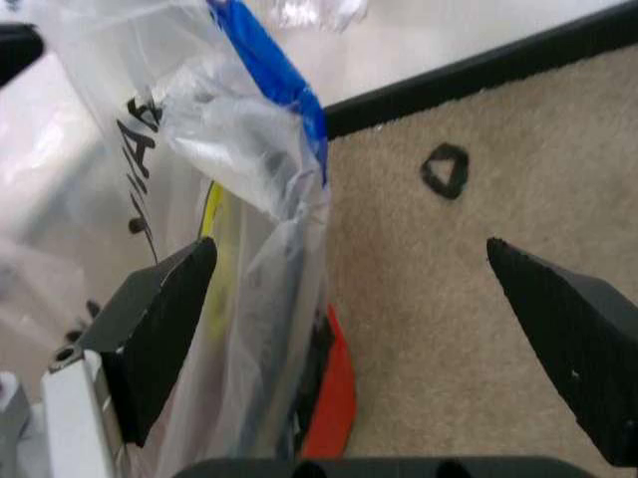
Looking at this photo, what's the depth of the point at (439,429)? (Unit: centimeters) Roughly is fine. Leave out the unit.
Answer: 34
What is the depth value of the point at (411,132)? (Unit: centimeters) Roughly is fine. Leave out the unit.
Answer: 48
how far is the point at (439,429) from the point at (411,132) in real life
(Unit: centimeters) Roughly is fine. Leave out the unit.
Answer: 30
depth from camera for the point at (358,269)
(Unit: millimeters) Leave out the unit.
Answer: 436
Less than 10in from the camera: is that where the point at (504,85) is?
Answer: no
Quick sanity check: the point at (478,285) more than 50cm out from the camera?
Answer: no
